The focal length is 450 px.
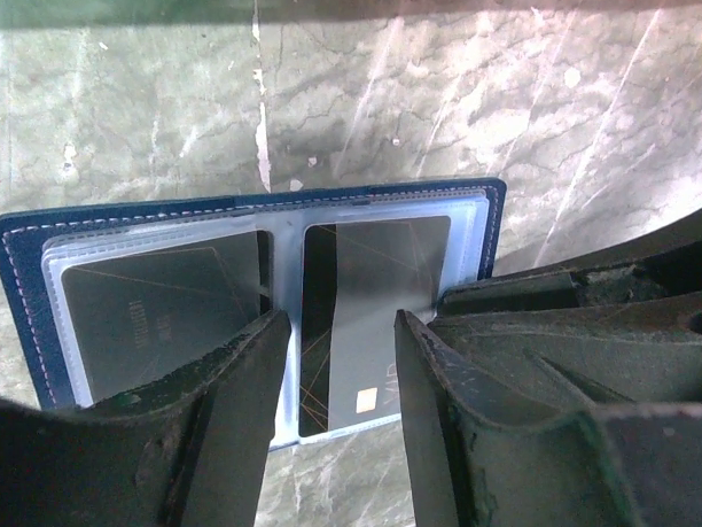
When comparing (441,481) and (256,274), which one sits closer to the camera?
(441,481)

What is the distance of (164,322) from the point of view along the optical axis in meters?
0.137

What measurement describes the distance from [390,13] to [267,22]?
36 millimetres

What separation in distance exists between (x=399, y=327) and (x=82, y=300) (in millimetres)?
88

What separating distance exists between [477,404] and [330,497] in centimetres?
16.2

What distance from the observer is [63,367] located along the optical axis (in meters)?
0.129

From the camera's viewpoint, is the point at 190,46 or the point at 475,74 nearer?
the point at 190,46

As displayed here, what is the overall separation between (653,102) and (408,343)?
16.4 cm

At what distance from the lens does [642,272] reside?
5.25 inches

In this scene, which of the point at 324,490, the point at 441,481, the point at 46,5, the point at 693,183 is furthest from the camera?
the point at 693,183

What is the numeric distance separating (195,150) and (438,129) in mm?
78

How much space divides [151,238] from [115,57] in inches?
1.81

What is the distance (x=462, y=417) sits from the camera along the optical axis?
2.64 inches

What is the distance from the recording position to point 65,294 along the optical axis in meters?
0.121

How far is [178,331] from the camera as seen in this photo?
0.141 meters

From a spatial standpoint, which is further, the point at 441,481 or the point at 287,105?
the point at 287,105

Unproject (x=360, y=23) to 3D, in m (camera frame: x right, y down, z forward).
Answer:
(0.003, -0.067, 0.126)

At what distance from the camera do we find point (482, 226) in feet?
0.567

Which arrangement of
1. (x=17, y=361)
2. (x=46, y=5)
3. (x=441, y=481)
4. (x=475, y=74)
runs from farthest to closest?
(x=475, y=74), (x=17, y=361), (x=46, y=5), (x=441, y=481)

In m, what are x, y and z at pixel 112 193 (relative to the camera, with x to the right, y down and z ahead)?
(-0.062, -0.018, 0.118)

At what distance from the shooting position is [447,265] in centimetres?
17.3

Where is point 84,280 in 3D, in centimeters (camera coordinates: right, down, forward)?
(-7.3, 0.5, 12.2)

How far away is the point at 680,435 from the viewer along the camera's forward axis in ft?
0.105
